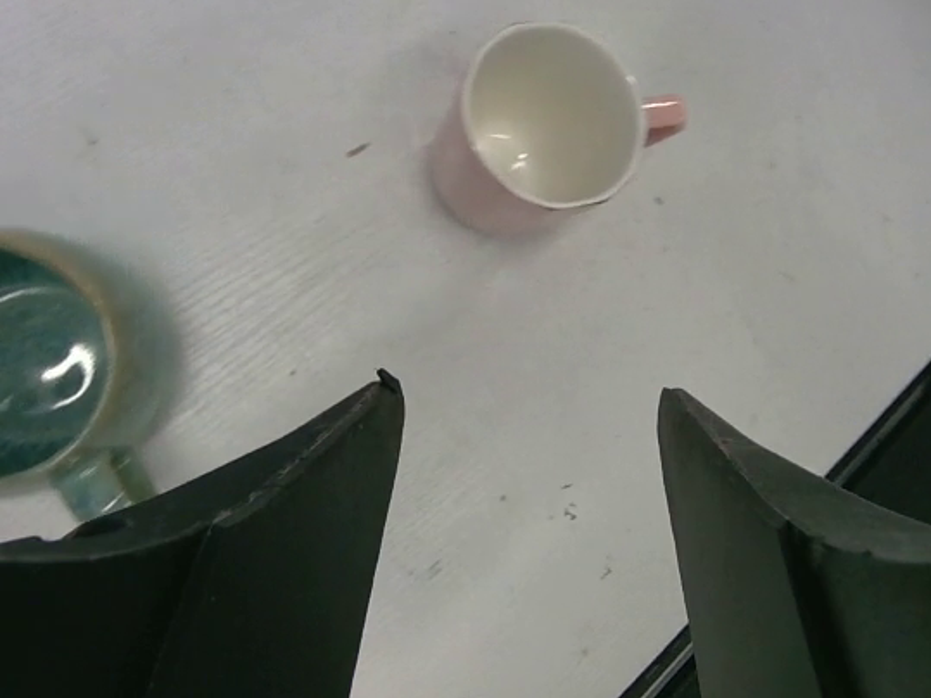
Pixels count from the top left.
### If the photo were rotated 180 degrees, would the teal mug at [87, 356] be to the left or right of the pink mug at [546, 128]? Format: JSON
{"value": "right"}

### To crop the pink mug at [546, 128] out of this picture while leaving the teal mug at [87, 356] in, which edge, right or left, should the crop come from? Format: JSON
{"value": "right"}

